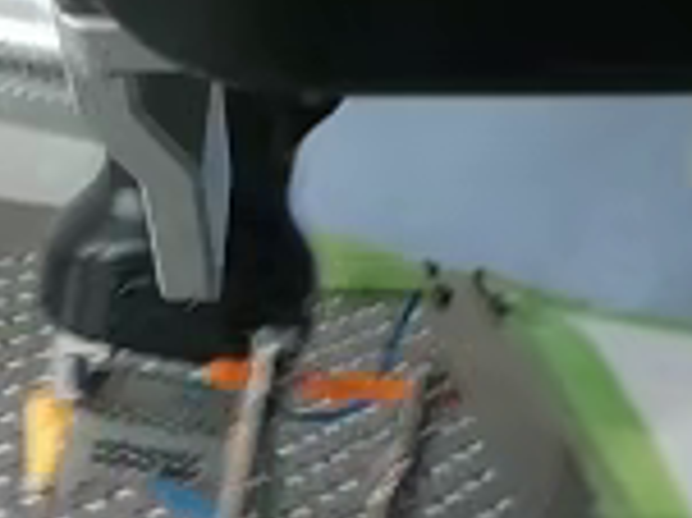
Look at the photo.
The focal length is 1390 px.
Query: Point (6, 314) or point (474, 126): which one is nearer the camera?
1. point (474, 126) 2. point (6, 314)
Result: 2.
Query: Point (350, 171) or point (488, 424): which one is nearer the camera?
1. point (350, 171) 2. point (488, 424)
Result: 2.
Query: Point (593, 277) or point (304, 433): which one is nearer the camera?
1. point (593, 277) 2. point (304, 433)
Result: 2.
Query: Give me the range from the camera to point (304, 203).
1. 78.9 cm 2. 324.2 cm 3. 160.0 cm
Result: 1.
